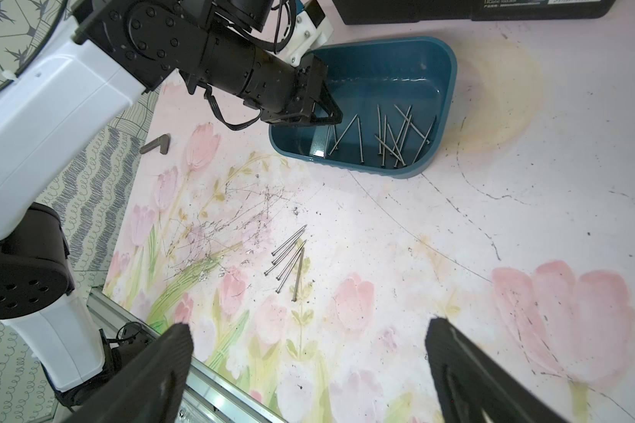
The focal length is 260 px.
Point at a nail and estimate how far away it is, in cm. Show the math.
Location: (300, 230)
Opposite edges: (272, 255), (305, 227)
Size in the image = √((305 - 272)² + (255 - 227)²) = 43 px
True size ≈ 7.3 cm
Distance from the camera = focal length · true size / size in the image = 260 · 7.3 / 43 = 44.1 cm
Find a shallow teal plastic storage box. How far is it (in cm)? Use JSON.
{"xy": [398, 71], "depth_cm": 37.0}
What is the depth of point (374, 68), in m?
0.38
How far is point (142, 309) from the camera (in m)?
0.56
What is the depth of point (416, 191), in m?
0.34
